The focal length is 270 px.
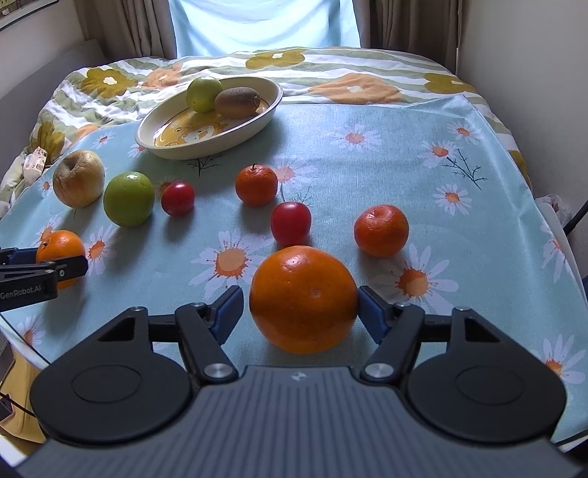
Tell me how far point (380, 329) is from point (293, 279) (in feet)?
0.141

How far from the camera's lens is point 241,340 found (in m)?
0.164

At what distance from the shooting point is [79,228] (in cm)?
25.1

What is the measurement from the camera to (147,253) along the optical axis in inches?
8.59

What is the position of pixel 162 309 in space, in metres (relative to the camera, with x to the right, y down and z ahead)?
(-0.101, 0.063, 0.182)

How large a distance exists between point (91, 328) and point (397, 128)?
1.266 ft

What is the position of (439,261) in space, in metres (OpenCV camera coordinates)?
(0.108, 0.027, 0.188)

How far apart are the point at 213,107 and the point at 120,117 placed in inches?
35.13

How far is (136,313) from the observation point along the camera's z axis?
0.263ft

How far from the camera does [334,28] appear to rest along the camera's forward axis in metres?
1.295

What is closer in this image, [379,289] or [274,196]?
[379,289]

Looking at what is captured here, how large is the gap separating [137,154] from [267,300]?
331mm

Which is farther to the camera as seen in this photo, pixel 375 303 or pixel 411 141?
pixel 411 141

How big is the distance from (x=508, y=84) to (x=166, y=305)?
1.191m

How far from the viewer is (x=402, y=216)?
0.182 metres

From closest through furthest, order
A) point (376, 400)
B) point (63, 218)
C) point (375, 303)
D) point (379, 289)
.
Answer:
point (376, 400), point (375, 303), point (379, 289), point (63, 218)

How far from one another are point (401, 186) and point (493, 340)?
19.7 centimetres

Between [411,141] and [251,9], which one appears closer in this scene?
[411,141]

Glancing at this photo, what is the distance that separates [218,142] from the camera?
266 mm

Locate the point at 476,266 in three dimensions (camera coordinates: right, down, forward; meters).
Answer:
(0.140, 0.032, 0.179)

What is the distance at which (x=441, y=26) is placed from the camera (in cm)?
100.4

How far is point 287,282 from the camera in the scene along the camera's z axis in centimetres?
11.8

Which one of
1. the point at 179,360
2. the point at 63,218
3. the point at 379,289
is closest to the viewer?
the point at 179,360
